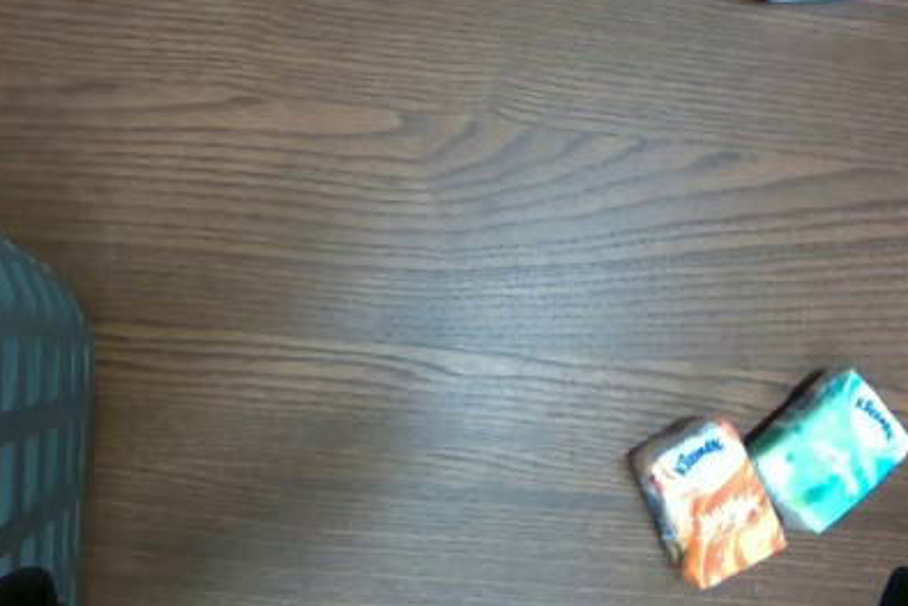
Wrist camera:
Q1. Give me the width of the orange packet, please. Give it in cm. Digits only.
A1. 5.5

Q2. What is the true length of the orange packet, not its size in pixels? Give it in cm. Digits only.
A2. 7.8

